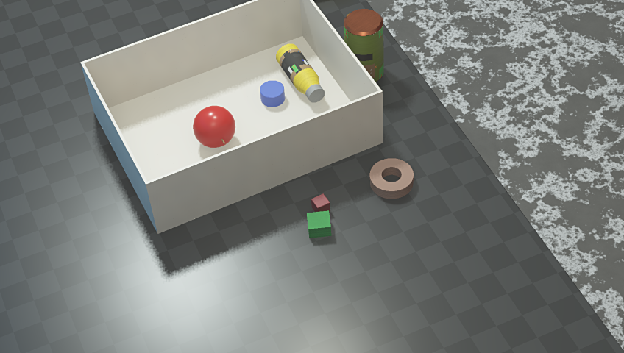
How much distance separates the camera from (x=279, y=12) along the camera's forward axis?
210.5cm

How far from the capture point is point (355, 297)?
1.796m

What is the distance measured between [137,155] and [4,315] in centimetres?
35.5

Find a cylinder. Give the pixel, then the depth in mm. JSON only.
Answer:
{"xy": [272, 93], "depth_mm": 2045}

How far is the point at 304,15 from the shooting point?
211.6 cm

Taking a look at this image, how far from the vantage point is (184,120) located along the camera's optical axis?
2048mm

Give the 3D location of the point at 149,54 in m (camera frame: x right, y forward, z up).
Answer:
(-0.274, 2.035, 0.206)

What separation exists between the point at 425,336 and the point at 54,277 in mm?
573

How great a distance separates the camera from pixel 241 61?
213.6 cm

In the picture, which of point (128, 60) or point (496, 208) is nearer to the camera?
point (496, 208)

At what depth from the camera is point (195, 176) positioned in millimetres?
1842

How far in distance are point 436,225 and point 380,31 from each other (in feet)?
1.152

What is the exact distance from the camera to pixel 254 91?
208.6 cm

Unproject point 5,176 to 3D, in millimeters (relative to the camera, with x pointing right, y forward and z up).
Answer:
(-504, 1990, -1)

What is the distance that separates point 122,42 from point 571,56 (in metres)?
1.482

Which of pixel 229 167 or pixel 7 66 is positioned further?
pixel 7 66

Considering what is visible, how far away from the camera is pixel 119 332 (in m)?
1.778

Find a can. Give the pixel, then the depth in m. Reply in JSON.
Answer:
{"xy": [366, 40], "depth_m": 2.002}

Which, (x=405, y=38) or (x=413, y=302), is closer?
(x=413, y=302)
